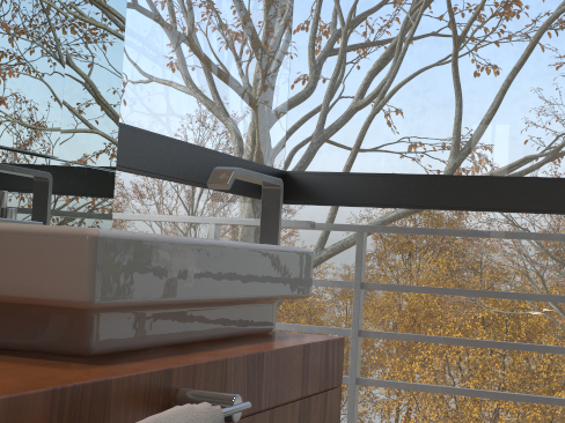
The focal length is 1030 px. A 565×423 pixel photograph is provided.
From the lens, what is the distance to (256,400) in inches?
54.6

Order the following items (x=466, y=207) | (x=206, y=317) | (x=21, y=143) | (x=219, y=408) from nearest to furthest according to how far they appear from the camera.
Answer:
(x=219, y=408) < (x=206, y=317) < (x=21, y=143) < (x=466, y=207)

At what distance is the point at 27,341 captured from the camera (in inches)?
47.2

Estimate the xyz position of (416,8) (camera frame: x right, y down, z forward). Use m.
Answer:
(2.14, -3.27, 16.53)

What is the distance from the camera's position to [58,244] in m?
1.11

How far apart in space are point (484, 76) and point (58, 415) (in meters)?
4.24

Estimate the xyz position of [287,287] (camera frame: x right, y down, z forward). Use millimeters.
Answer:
(8, 123, 1664)

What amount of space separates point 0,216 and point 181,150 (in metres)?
1.08

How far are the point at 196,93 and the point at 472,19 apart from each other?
4321 millimetres

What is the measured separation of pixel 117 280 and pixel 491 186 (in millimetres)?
1702

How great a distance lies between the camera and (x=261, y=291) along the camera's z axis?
5.10 ft

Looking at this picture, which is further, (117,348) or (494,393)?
(494,393)

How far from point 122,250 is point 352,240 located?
14.1 m

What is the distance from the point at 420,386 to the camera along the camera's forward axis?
6923mm

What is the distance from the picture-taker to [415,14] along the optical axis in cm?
1586

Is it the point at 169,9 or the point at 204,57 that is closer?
the point at 204,57

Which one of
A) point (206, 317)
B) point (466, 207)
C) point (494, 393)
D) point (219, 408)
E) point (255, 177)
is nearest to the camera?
point (219, 408)

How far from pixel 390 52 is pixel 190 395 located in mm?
15955

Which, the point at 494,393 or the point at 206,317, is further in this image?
the point at 494,393

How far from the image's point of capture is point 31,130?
5.38 feet

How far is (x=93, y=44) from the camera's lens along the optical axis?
6.04 ft

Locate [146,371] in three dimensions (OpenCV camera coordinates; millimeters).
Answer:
(-144, 169, 1082)

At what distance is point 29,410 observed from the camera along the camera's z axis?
2.89 ft
